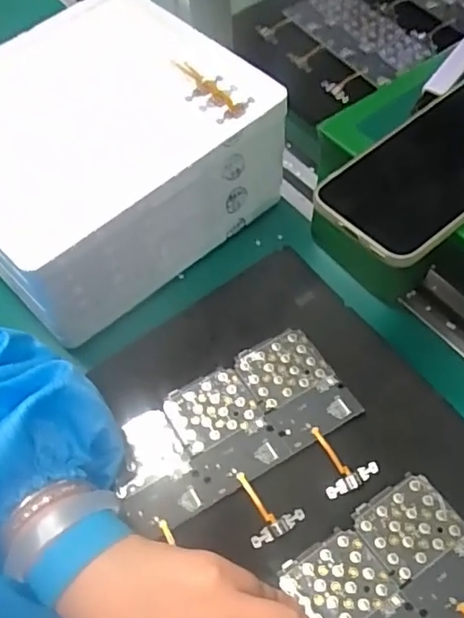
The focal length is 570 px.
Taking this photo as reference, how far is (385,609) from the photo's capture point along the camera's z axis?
11.74 inches

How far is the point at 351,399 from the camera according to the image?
1.210 feet

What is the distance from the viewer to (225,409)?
37.3 centimetres

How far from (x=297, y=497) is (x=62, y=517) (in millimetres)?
138

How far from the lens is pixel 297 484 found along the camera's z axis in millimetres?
342

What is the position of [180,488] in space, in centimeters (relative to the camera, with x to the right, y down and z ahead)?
(-3.2, 11.1, 34.4)

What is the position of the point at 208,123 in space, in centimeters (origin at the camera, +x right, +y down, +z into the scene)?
(-1.7, -13.1, 43.3)

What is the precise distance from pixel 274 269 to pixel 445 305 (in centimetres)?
13.5

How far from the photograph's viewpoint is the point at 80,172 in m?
0.471

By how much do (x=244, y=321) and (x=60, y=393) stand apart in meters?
0.148

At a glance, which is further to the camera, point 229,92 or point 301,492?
point 229,92

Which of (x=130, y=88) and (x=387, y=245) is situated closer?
(x=387, y=245)

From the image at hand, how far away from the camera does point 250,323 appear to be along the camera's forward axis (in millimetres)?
407

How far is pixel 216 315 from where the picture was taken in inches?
16.40

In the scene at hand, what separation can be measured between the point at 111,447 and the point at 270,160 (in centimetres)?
24.9

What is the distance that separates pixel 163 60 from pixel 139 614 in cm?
37.9

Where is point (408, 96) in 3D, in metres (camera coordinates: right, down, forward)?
(0.117, -0.139, 0.401)

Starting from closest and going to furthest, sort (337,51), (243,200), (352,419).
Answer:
1. (352,419)
2. (243,200)
3. (337,51)

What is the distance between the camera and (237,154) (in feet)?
1.393

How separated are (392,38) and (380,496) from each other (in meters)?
0.455

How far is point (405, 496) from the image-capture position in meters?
0.330

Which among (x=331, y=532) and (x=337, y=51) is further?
(x=337, y=51)

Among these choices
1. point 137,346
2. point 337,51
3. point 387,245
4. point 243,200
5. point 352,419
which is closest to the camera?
point 387,245
